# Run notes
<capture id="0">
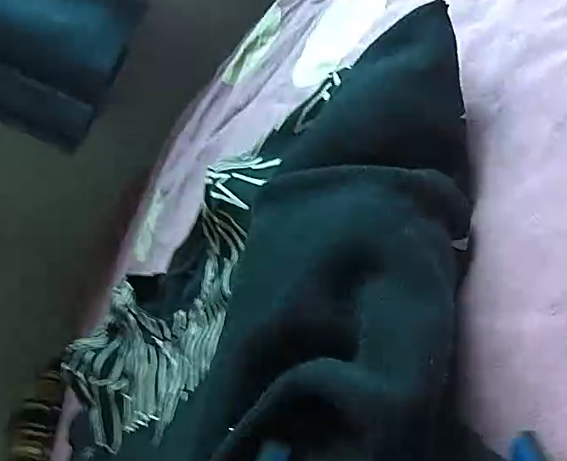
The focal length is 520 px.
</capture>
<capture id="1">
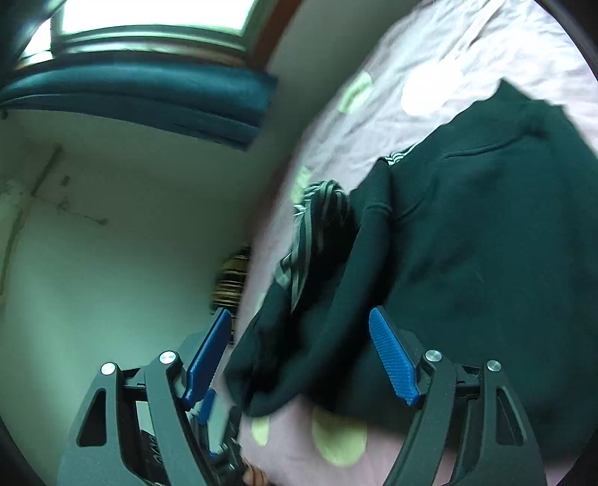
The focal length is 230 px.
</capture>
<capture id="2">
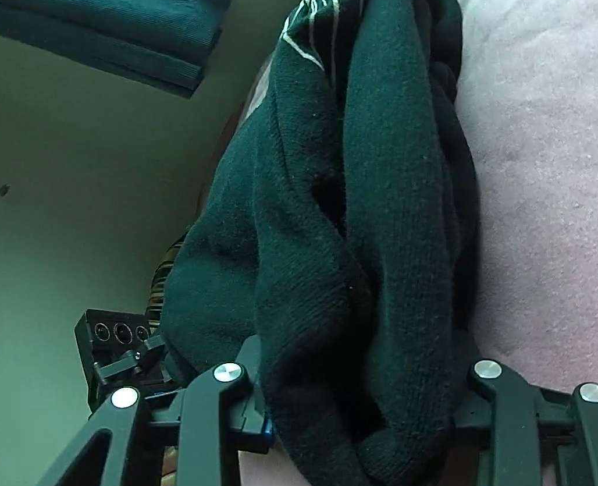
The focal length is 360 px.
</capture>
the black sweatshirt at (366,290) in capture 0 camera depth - 139 millimeters
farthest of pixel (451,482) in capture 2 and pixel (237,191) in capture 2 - Pixel (237,191) in capture 2
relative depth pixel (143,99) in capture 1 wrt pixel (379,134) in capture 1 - 179 millimeters
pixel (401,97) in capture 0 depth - 172 millimeters
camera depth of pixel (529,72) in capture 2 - 100 millimeters
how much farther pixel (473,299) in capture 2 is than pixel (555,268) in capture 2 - 27 millimeters
